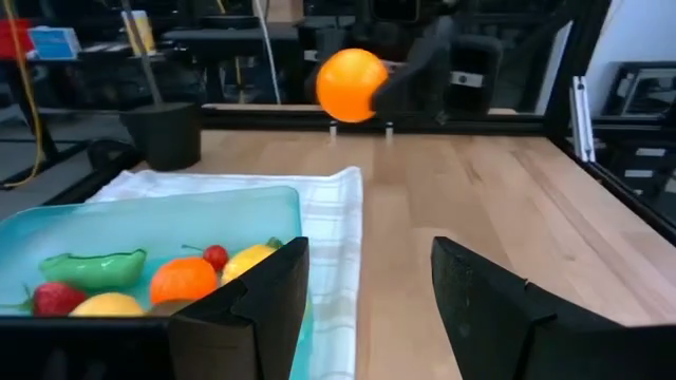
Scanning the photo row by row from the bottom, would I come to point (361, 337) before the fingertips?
Yes.
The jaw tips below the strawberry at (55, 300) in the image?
No.
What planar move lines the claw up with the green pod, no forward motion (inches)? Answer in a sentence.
Go 8.3 inches left and 4.3 inches down.
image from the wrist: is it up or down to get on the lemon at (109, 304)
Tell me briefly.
Down, in the camera frame.
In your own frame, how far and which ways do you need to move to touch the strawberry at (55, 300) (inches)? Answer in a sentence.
It's 9.4 inches left, 4.6 inches down and 5.0 inches forward.
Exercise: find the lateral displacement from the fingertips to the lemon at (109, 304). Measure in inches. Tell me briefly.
Around 7.0 inches left.
